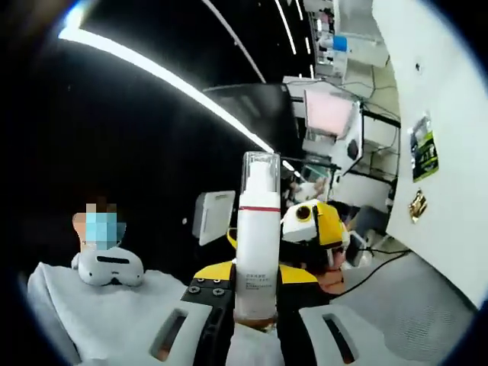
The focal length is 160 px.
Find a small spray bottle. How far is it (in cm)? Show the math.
Position in the image: (258, 217)
Edge pixels: (237, 236), (279, 237)
Apparent size = sqrt((279 - 237)^2 + (237 - 236)^2) = 42 px
Physical size: about 2.7 cm
Distance = focal length * physical size / apparent size = 160 * 2.7 / 42 = 10.3 cm
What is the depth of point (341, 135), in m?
0.757
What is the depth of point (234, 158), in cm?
330.4
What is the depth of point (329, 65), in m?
3.443
